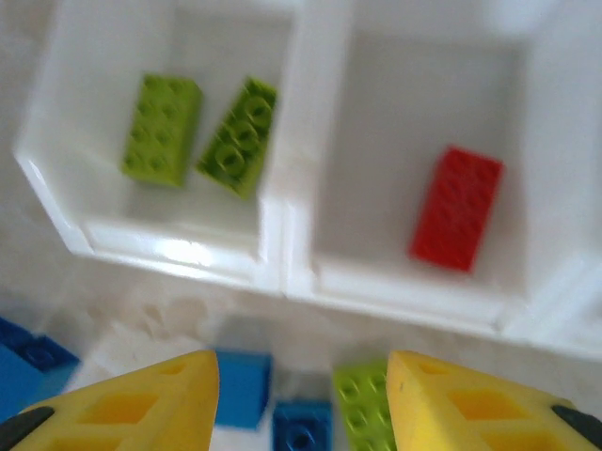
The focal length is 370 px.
Is the red brick seen at (456,209) more in the foreground than the tray seen at (282,235)? Write 1 for yes and 0 for no.
0
Pick the farther one: the surface at (593,148) or the surface at (205,169).
The surface at (205,169).
From where this photo was taken, how far away is the surface at (70,360) in mm?
Approx. 219 mm.
